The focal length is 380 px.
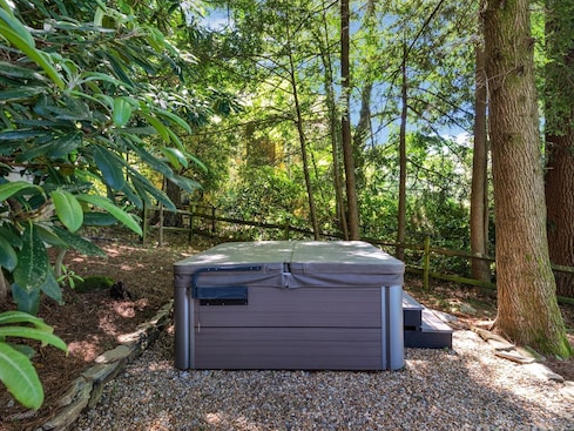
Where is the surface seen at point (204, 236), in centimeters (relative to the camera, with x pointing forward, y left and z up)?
(918, 196, -51)

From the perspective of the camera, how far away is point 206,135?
7.80m

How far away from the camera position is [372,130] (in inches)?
297

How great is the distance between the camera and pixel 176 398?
2.38m

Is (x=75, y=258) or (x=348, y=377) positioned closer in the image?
(x=348, y=377)

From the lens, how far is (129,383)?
2.55 meters

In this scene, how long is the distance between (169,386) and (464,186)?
6.25m

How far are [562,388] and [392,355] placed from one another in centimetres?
113

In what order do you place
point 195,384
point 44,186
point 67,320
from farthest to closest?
point 67,320
point 195,384
point 44,186

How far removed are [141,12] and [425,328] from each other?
12.2 feet

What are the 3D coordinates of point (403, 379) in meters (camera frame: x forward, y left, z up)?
(2.65, -0.81, -1.14)

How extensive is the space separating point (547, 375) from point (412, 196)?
501 centimetres

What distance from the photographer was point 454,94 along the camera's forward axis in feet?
19.3

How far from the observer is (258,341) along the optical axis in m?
2.80

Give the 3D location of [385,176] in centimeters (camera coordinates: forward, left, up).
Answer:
(764, -198, 78)

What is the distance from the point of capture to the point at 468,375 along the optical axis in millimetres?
2776

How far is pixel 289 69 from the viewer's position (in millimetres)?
6762

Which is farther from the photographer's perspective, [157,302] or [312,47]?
[312,47]

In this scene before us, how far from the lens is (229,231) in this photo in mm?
9102

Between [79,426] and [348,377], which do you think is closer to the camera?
[79,426]

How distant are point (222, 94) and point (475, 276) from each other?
189 inches

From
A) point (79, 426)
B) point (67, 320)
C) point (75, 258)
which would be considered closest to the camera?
point (79, 426)

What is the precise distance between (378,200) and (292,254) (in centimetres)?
521
